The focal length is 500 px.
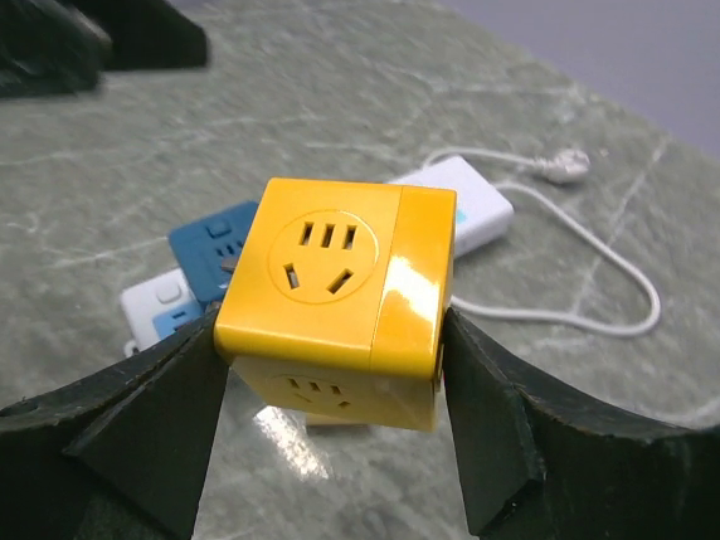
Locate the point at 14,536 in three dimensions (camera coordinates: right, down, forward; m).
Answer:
(-0.043, 0.033, 0.061)

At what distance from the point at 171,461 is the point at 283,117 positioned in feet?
1.500

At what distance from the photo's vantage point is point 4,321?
0.350 metres

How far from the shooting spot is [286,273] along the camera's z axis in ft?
0.449

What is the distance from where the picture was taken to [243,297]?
0.439ft

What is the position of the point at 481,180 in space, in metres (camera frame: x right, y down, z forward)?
(0.103, -0.076, 0.421)

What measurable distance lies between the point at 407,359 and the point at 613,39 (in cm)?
58.0

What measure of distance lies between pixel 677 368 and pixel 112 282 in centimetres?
43.3

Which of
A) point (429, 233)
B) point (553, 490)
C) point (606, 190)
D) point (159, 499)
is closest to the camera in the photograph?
point (553, 490)

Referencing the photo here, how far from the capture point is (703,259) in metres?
0.441

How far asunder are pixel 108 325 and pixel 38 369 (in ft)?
0.169

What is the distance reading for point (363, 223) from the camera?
144 mm

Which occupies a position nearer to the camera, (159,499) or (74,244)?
(159,499)

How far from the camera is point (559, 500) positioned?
2.49 inches

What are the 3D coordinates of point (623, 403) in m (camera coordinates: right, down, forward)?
(0.186, 0.094, 0.352)

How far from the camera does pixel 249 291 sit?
135 millimetres

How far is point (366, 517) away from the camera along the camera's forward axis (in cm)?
29.4

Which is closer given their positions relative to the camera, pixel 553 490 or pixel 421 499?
pixel 553 490

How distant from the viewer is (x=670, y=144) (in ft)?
1.767

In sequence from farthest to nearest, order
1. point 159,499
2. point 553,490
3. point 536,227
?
point 536,227 → point 159,499 → point 553,490

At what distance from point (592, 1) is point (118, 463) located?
25.43 inches

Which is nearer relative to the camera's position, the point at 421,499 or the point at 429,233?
the point at 429,233

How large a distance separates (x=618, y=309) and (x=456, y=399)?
331mm
